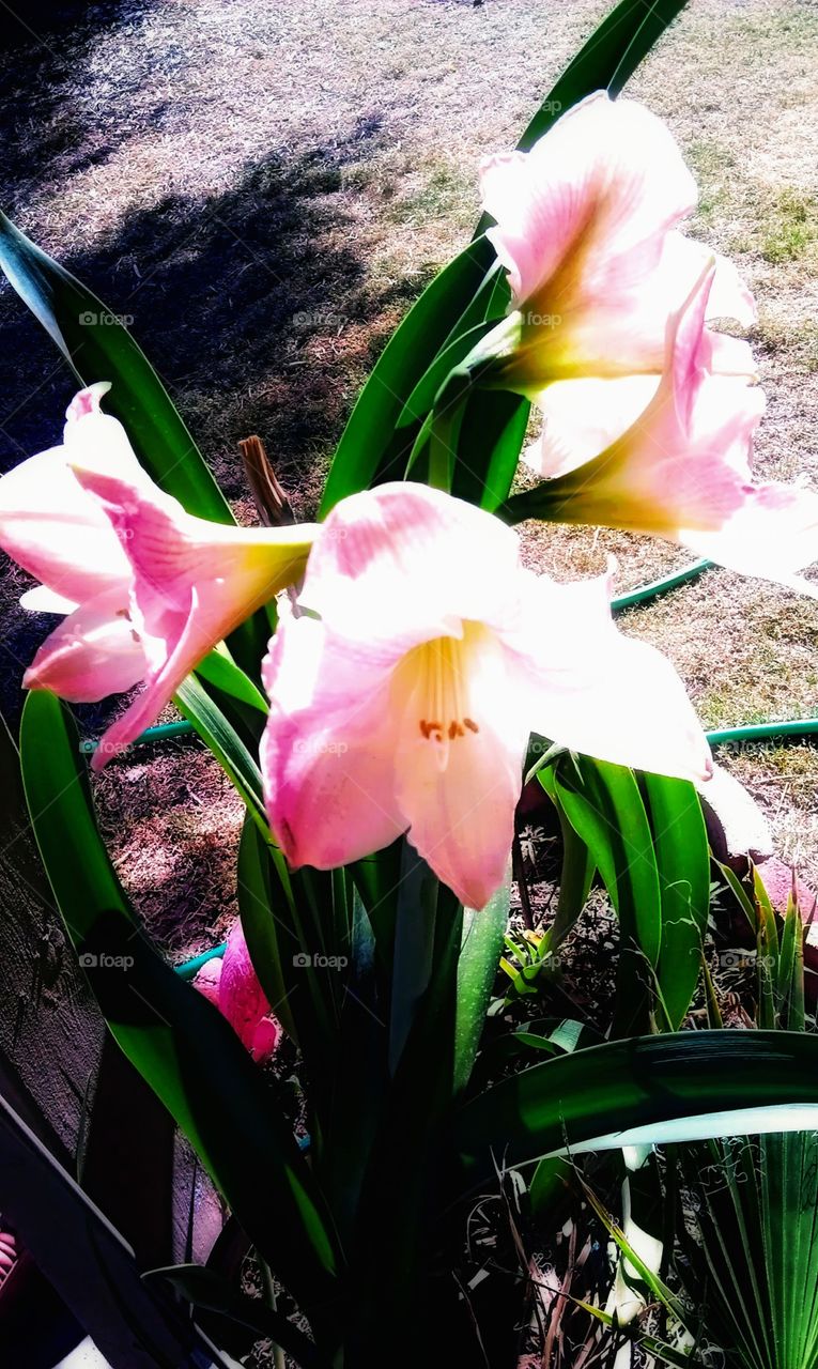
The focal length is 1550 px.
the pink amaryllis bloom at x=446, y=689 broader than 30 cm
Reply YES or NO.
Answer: NO
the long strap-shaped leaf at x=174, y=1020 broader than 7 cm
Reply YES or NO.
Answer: NO
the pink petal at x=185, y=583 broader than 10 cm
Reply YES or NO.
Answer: NO
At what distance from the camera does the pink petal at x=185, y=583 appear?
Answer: 52.2 cm
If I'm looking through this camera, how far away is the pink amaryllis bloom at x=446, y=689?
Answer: 55.0 cm
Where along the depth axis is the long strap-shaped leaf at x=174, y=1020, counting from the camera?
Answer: 68.6 cm
